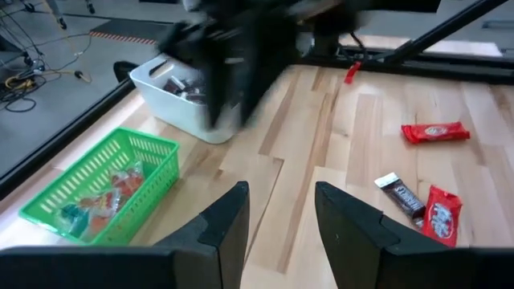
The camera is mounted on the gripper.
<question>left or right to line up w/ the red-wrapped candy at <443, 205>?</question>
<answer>Right!</answer>
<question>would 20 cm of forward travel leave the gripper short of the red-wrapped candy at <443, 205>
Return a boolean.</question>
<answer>False</answer>
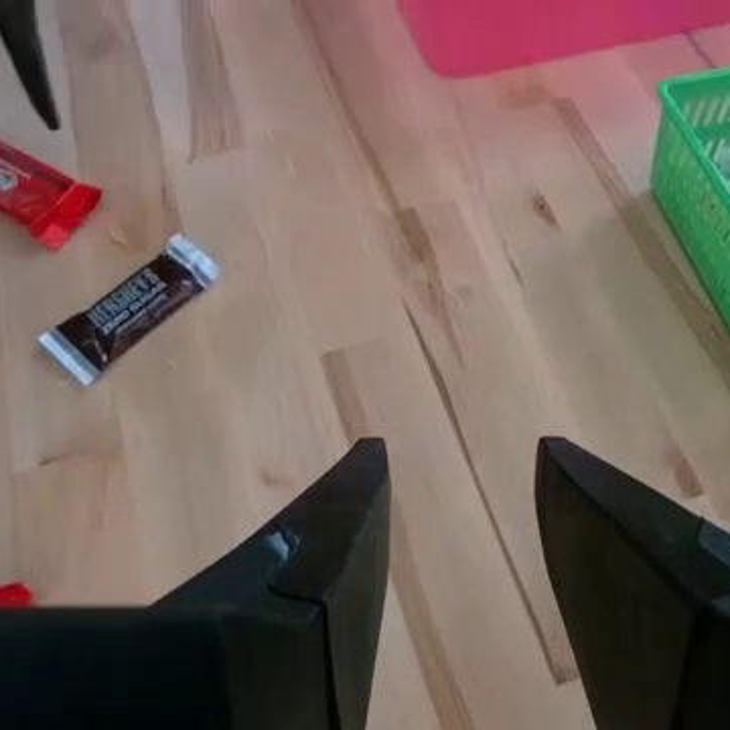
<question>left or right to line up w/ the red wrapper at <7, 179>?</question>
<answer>Left!</answer>
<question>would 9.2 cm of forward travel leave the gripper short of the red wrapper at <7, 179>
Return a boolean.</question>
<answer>True</answer>
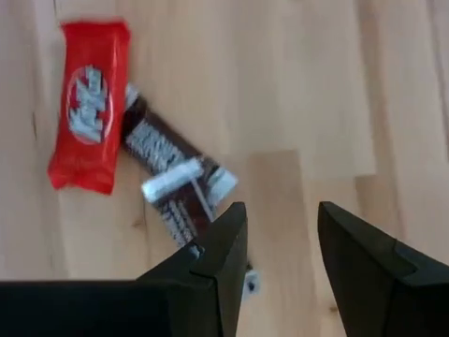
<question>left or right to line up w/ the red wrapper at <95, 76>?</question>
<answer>Left!</answer>
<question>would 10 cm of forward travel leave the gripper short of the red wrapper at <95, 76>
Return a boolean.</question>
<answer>False</answer>
